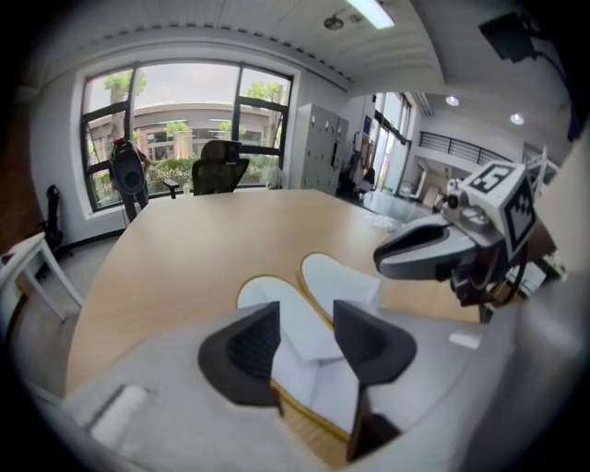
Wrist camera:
From where the picture was taken, the surface at (333, 137) is about 202.2 cm away.
Going straight from the surface at (178, 201) to the surface at (188, 241) covers 39.3 cm.
The z-distance from the camera to the surface at (178, 201) is 49.5 cm.
The segment joining the surface at (417, 275) and the surface at (184, 170) has a length of 269.8 cm.
From the camera's viewpoint, the closer of the surface at (188, 241) and the surface at (184, 170) is the surface at (188, 241).
The surface at (240, 197) has a depth from the camera of 61.1 cm.
Seen from the camera, the surface at (317, 332) lies at a depth of 15.0 cm.
In camera coordinates, the surface at (417, 275) has a depth of 9.8 cm.
